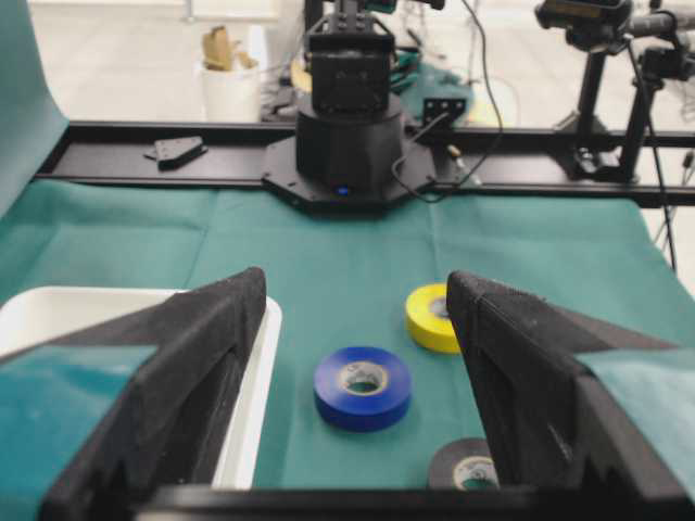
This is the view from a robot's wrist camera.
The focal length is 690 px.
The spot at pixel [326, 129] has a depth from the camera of 31.0 inches.
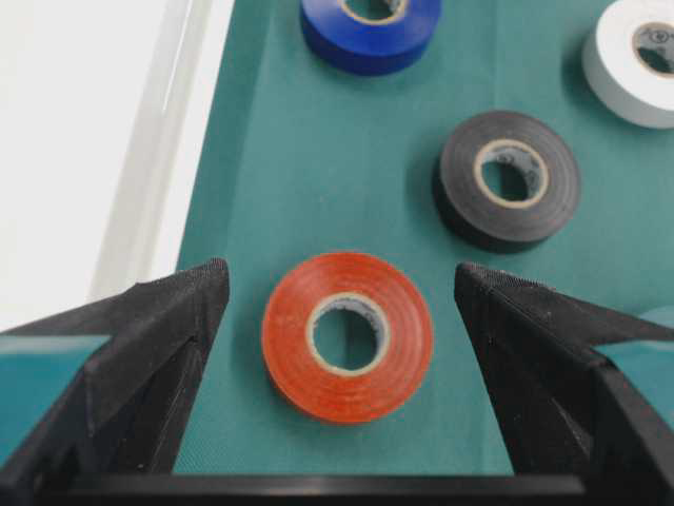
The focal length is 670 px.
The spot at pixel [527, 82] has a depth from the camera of 14.4 inches.
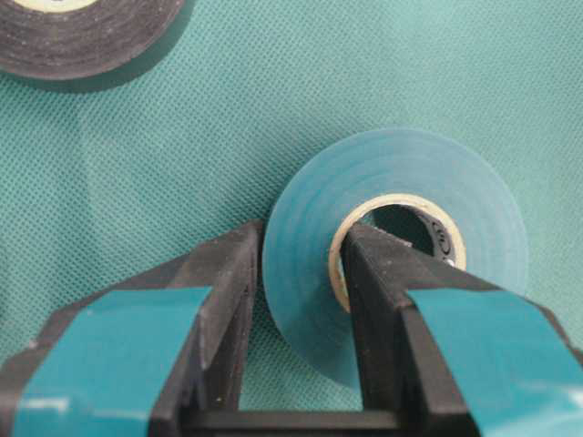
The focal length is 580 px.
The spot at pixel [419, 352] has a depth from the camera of 3.1 inches.
